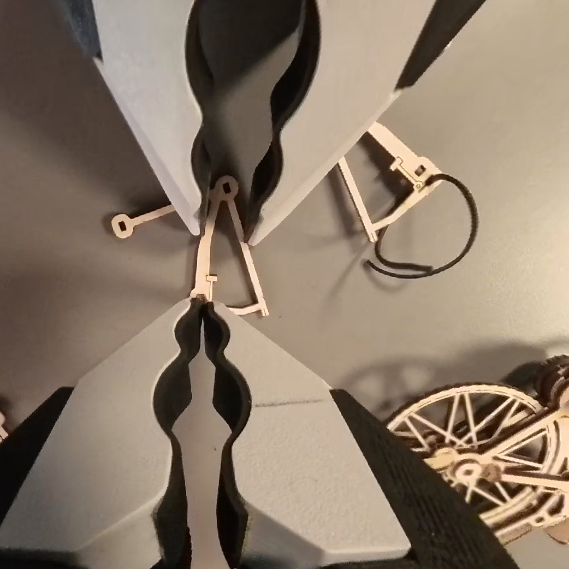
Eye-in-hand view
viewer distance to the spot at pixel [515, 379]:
18.1 centimeters
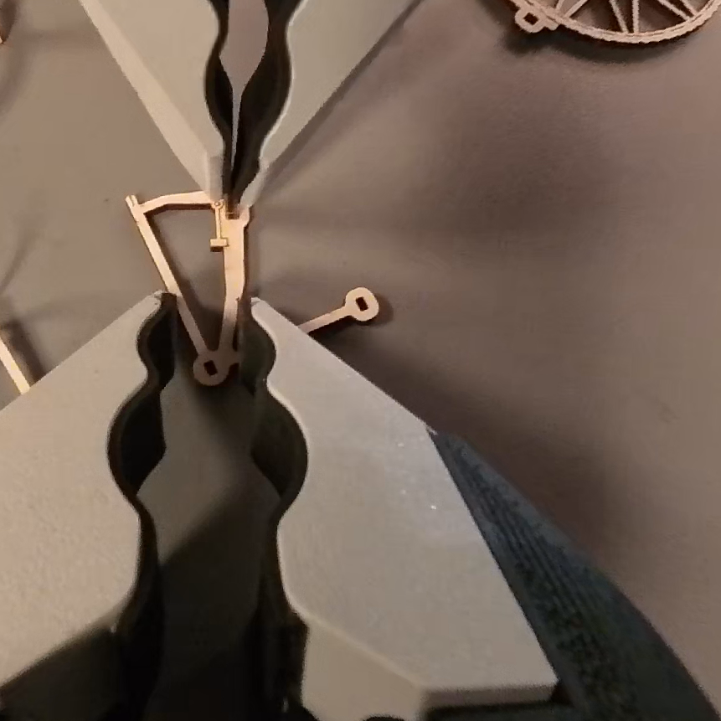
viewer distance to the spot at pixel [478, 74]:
18.8 centimeters
